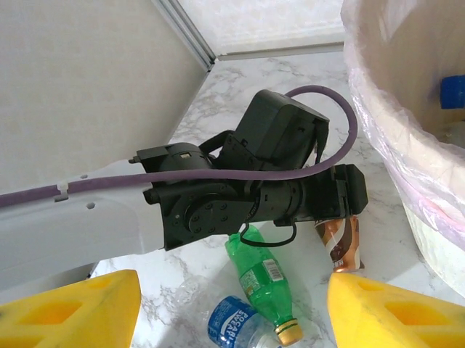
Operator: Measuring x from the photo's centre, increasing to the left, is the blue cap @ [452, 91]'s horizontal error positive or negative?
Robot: Negative.
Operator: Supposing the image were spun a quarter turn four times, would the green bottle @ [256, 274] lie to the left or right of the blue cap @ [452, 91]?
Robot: Left.
